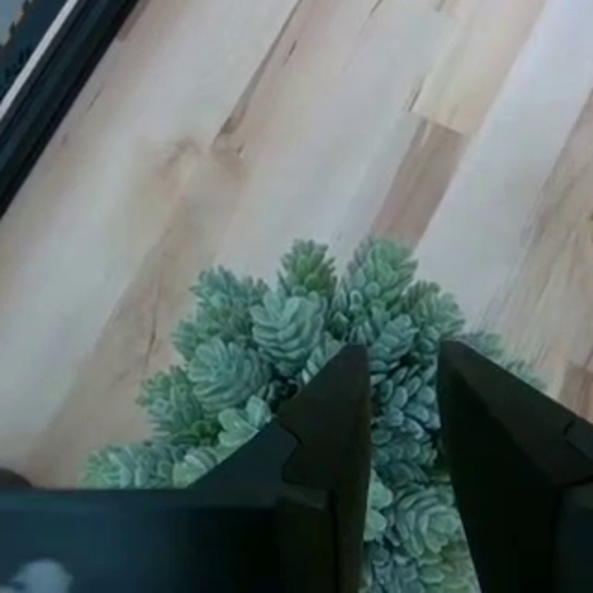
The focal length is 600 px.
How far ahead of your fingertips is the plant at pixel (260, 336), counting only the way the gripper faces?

6.3 centimetres

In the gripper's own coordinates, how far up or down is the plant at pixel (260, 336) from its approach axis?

Down 2.5 centimetres

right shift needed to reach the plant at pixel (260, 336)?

No

